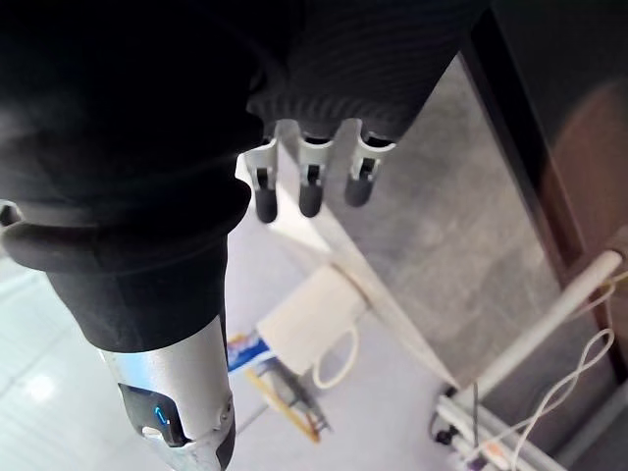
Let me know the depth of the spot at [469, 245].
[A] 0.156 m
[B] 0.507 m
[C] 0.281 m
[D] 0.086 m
[C] 0.281 m
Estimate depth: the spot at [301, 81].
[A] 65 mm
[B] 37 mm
[A] 65 mm
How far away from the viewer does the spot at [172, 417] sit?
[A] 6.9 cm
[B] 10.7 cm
[A] 6.9 cm
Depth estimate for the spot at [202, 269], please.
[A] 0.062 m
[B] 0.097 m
[A] 0.062 m
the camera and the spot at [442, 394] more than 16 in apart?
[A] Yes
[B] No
[A] Yes
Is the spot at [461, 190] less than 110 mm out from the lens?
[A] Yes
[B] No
[B] No
